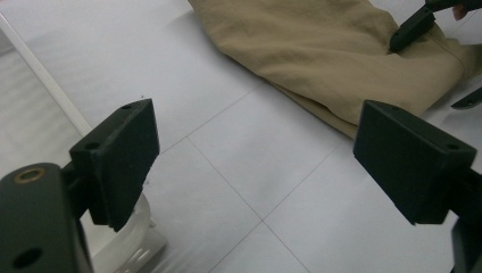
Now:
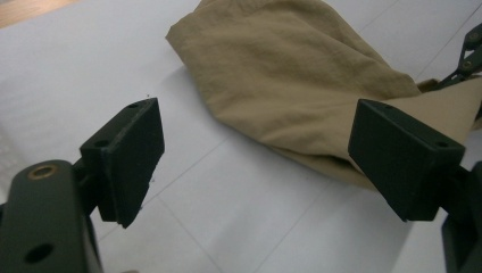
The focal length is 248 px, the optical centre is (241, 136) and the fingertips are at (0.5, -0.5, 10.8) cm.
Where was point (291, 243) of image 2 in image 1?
[312, 183]
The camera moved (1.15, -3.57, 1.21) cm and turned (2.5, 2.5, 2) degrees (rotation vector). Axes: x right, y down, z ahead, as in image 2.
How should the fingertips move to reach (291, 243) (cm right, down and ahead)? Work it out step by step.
Same point in image 1: (312, 183)
Lens distortion: small
Corrected for the turn = (312, 183) rotated by (-2.5, -2.5, -2) degrees = (303, 191)
Shift in y = 191 − 243 = -52 px
Pixels from centre = 191 − 136 = 55 px
Depth = (focal length × move down − pixels from centre × move ahead) ÷ shift = (248 × (-3.57) − 55 × 1.21) ÷ (-52) = (-885.36 − 66.55) ÷ (-52) = -951.91 ÷ (-52) = 18.3 cm
Right of the camera = (x − centre x) × depth ÷ focal length = (291 − 241) × 18.3 ÷ 248 = 3.7 cm
Down from the camera = (y − centre y) × depth ÷ focal length = (243 − 136) × 18.3 ÷ 248 = 7.9 cm
Offset = (right, down, depth) − fingertips = (3.7, 7.9, 18.3) − (0.5, -0.5, 10.8) = (3.2, 8.4, 7.5) cm
Between the fingers? no
